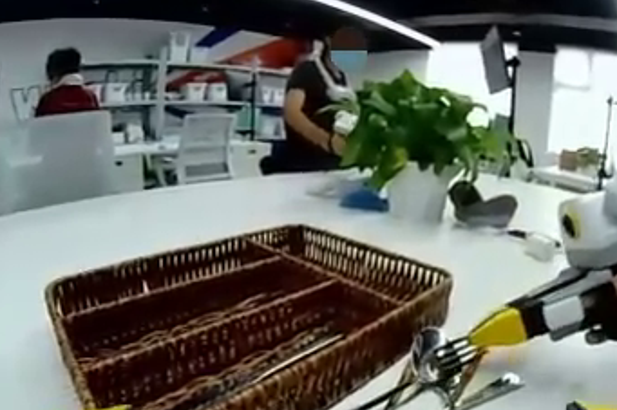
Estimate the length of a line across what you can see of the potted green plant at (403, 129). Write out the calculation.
Actual size ≈ 26.3 cm
Opposite edges: (361, 91), (455, 176)
Apparent size = sqrt((455 - 361)^2 + (176 - 91)^2) = 127 px
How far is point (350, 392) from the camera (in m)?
0.280
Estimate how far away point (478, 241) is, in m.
0.705
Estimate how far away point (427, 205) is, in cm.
79.7
